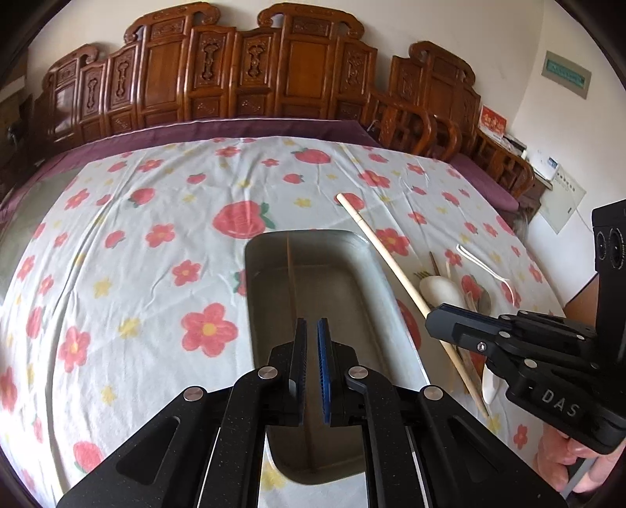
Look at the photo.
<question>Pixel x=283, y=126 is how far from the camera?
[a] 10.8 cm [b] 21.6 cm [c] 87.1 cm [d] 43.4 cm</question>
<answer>c</answer>
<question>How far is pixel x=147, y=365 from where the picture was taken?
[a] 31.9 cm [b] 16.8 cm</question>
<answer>b</answer>
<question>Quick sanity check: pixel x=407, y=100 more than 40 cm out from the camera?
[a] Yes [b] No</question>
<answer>a</answer>
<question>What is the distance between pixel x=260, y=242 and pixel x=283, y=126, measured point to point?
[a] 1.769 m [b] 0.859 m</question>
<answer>b</answer>
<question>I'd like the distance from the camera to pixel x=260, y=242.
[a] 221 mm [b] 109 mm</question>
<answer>a</answer>
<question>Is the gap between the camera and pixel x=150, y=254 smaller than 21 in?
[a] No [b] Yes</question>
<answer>b</answer>
